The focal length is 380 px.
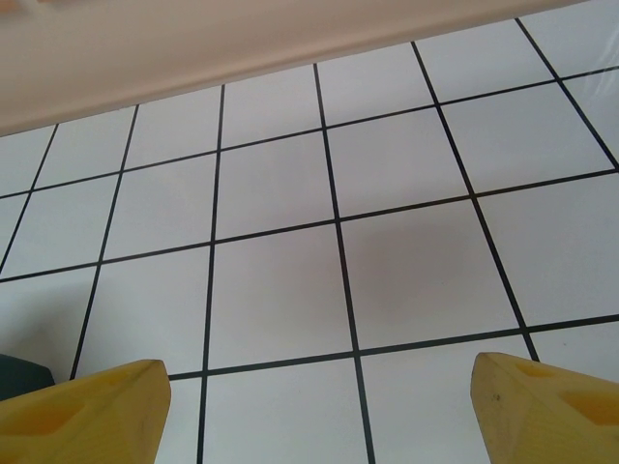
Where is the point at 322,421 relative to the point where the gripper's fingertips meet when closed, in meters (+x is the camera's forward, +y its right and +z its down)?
(0.127, 0.006, 0.073)

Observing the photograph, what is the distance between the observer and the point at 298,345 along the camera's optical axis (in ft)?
0.81

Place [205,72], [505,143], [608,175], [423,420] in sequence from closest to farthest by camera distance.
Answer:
[423,420] < [608,175] < [505,143] < [205,72]

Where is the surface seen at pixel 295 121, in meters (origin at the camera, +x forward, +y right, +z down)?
(0.354, -0.013, -0.107)

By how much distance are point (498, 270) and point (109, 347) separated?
273mm

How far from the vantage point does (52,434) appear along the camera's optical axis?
0.06m

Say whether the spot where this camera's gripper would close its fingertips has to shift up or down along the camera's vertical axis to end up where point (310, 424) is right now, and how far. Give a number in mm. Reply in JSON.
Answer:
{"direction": "down", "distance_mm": 75}

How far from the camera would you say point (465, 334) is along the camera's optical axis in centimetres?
22.9

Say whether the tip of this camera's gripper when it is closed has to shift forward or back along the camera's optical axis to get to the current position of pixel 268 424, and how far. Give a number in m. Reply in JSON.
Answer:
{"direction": "forward", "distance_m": 0.132}

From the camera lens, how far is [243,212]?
12.27 inches

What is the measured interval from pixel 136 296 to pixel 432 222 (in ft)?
0.75

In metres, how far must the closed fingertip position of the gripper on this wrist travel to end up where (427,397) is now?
0.15

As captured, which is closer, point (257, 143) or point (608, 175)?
point (608, 175)

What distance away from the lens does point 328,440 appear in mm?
215

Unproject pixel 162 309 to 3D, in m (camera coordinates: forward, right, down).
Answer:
(0.280, -0.107, 0.054)

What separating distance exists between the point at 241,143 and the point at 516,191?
23.3 centimetres

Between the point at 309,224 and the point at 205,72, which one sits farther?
the point at 205,72

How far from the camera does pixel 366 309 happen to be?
0.25 m

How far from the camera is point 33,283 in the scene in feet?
1.04

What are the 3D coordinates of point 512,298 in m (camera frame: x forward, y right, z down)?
(0.235, 0.126, 0.038)

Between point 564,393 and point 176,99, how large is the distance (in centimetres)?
42.8

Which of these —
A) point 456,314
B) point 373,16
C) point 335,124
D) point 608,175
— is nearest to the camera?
point 456,314

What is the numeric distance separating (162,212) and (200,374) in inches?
5.84

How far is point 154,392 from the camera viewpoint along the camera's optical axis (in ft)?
0.29

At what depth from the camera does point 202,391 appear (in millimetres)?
243

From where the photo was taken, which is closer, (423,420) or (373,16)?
(423,420)

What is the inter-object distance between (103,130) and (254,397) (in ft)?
1.08
